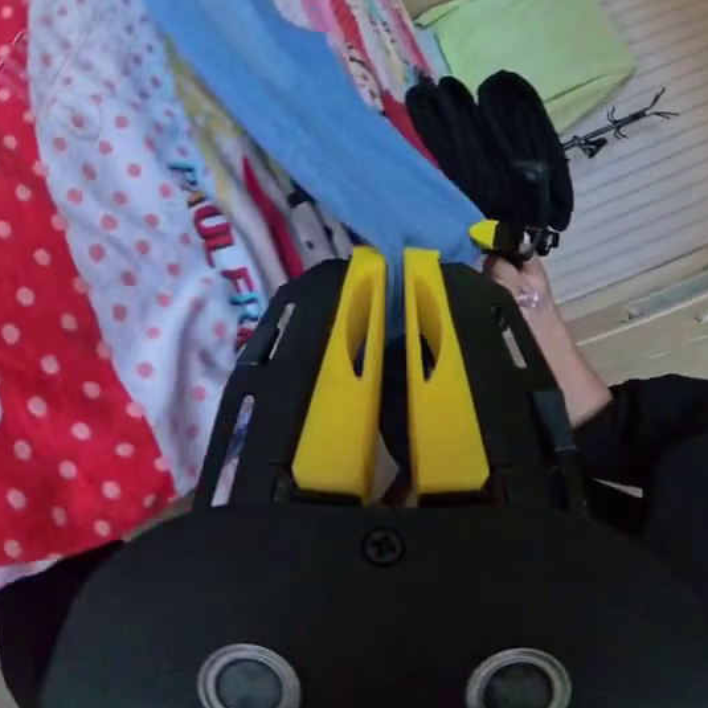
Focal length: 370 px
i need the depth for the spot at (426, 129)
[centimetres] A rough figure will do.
51 cm
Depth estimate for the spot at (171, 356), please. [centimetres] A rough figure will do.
17 cm
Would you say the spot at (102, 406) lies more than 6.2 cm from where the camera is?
yes
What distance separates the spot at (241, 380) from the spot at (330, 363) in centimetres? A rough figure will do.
2 cm
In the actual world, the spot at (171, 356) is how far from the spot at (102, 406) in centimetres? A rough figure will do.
4 cm
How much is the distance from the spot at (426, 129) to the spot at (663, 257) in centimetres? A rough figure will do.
211 cm
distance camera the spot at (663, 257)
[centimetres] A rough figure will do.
169 cm
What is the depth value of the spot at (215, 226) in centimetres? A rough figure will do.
20 cm
